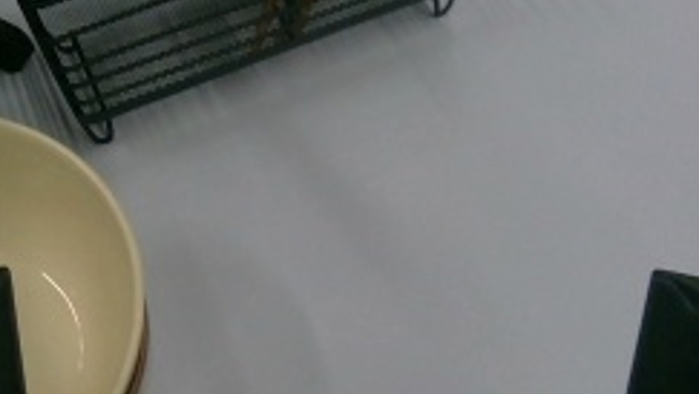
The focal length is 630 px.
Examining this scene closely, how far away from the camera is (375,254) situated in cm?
27.5

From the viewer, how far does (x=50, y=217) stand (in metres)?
0.192

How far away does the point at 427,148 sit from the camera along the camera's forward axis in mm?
308

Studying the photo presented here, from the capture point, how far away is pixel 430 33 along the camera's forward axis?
0.348 metres

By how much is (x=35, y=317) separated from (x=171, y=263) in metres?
0.071

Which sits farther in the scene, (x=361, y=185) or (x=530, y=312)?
(x=361, y=185)

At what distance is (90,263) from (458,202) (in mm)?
168

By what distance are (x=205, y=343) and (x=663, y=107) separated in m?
0.253

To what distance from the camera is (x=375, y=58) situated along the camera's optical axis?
1.097 ft

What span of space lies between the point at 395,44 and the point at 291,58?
0.055 m

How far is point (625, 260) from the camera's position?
0.289 m

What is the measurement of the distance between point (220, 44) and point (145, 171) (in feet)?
0.272

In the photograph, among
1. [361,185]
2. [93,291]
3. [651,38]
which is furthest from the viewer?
[651,38]

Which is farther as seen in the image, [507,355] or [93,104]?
[93,104]

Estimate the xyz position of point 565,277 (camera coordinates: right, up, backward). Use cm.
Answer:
(9.2, -3.5, -28.1)

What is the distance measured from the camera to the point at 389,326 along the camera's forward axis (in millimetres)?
259

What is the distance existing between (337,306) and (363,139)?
0.087 metres

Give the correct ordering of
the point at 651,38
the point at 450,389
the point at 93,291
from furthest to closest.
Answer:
the point at 651,38
the point at 450,389
the point at 93,291

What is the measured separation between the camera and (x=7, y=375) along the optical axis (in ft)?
0.240

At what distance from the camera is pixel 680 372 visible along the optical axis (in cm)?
8.0

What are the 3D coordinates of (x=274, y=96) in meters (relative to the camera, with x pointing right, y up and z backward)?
(-0.038, 0.050, -0.314)

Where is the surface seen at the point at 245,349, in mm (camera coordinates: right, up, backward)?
(-42, -62, -246)
